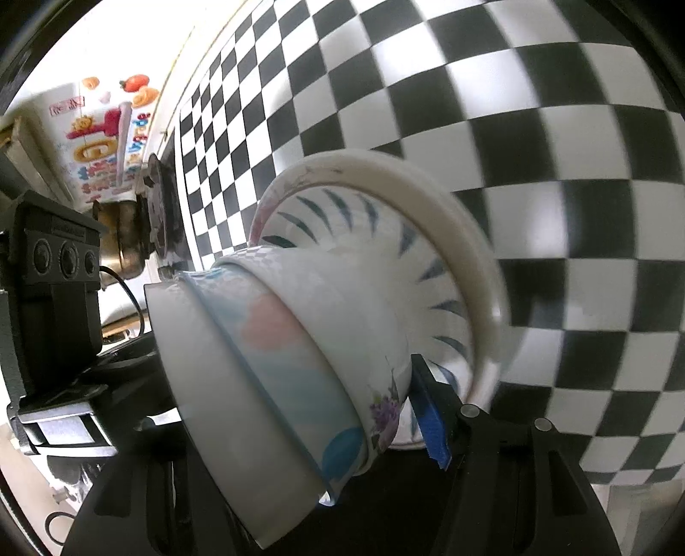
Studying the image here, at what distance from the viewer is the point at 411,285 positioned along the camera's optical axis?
112mm

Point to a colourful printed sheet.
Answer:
(103, 141)

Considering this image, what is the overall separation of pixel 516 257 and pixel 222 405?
133 mm

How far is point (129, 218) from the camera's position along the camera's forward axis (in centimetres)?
59.3

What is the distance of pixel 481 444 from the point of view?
0.062 metres

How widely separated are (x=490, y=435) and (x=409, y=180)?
0.096 m

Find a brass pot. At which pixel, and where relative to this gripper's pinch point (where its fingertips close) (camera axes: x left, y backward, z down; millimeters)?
(124,244), offset (641, -457, -172)

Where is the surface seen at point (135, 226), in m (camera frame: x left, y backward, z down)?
(0.622, -0.611, -0.192)

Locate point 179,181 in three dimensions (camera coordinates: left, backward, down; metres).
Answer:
(0.294, -0.389, -0.199)

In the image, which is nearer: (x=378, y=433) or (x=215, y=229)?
(x=378, y=433)

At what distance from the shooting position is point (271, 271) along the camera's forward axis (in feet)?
0.274

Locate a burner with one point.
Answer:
(156, 201)

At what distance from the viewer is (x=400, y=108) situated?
122 millimetres

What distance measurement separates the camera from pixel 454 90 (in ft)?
0.319

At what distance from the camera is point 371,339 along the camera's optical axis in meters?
0.085

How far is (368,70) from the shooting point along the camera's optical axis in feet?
0.405

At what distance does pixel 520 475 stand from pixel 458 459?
0.94 inches

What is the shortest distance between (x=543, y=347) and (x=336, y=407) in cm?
11.4

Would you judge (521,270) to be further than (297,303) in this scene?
Yes

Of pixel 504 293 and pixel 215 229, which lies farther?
pixel 215 229
